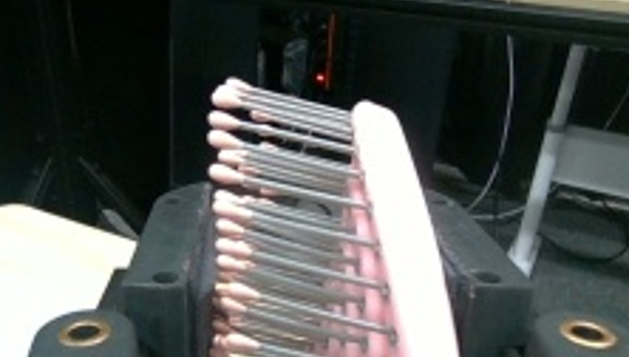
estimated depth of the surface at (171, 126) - 4.5 feet
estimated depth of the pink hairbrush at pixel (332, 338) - 0.3 feet
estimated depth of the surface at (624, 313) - 5.1 feet
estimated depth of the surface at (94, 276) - 1.5 feet
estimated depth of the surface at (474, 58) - 5.4 feet
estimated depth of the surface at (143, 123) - 4.6 feet
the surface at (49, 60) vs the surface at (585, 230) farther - the surface at (585, 230)
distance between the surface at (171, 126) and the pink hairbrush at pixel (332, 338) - 4.3 feet
